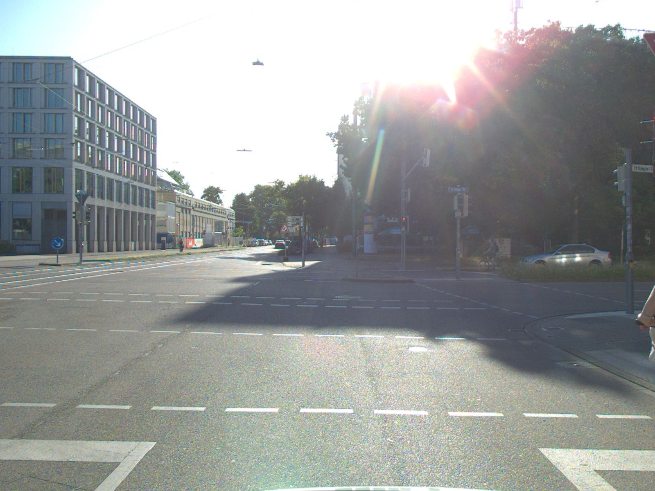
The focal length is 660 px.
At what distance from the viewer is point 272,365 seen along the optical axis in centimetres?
844

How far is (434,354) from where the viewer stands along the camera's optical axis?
9.69m

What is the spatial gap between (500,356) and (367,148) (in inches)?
1564

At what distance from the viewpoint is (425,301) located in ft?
58.1

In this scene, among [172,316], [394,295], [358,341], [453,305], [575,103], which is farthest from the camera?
[575,103]

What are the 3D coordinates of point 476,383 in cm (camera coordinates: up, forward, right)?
(-152, 757, 172)

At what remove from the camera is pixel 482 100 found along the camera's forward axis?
139ft

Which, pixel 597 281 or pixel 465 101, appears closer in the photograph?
pixel 597 281

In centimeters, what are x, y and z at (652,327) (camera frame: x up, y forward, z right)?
(-51, 423, 211)

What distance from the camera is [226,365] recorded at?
336 inches

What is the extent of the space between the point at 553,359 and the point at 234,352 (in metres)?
4.52

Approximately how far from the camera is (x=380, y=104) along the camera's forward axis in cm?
5097

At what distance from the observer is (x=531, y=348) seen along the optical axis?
10.2 meters

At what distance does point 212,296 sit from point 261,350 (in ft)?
29.5

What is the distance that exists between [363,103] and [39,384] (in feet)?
150

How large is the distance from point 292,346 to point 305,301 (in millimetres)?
7438

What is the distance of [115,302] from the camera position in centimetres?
1649

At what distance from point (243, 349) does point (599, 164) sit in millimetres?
44124

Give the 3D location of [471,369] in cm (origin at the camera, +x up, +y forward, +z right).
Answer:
(-153, 854, 187)

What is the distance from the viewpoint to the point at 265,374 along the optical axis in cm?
790

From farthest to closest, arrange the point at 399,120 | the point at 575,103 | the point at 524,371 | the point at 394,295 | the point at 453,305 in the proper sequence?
the point at 399,120, the point at 575,103, the point at 394,295, the point at 453,305, the point at 524,371

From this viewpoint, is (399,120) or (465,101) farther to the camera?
(399,120)

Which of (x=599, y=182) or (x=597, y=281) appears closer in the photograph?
(x=597, y=281)
